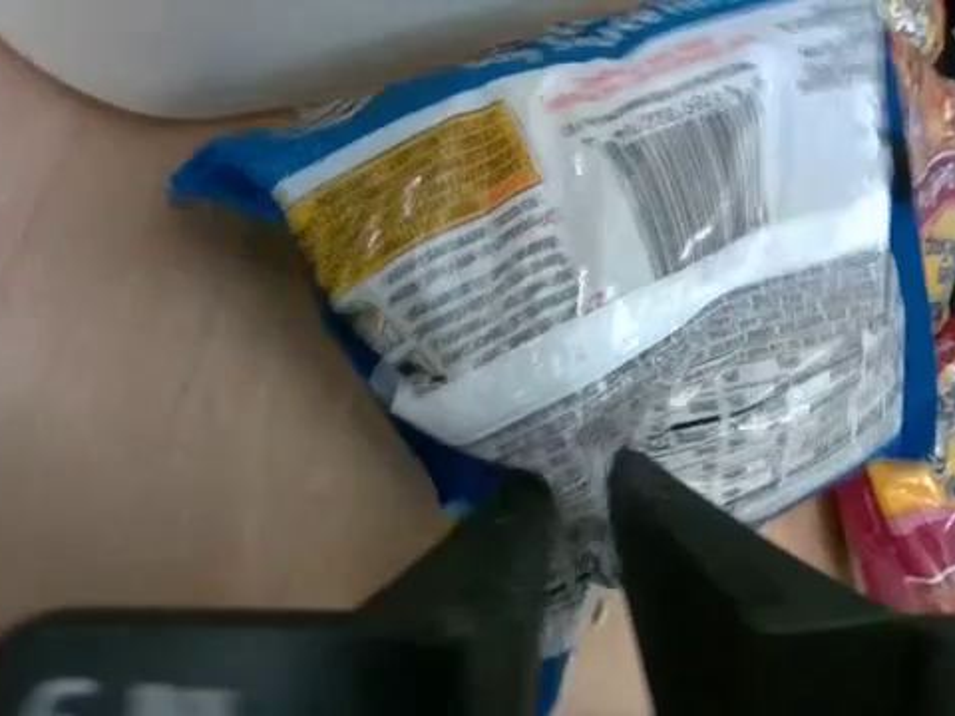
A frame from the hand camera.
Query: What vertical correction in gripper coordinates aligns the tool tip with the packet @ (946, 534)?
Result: 7 centimeters down
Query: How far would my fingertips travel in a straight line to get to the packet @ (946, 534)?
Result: 17 centimeters
